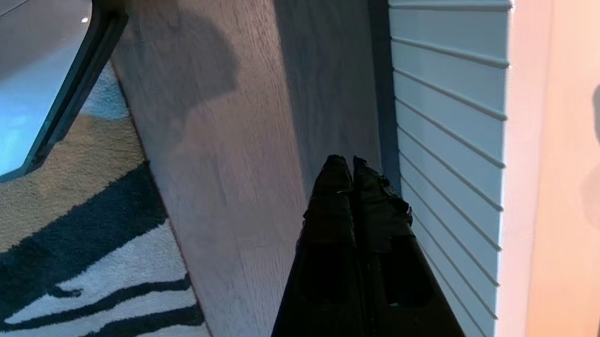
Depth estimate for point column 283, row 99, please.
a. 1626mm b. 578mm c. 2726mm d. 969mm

b

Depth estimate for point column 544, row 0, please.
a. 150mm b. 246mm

a

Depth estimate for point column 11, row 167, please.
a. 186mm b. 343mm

b

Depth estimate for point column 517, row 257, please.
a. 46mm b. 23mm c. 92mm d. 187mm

d

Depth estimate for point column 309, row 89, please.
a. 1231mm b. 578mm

b

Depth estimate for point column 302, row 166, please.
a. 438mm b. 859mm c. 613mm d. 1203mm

c

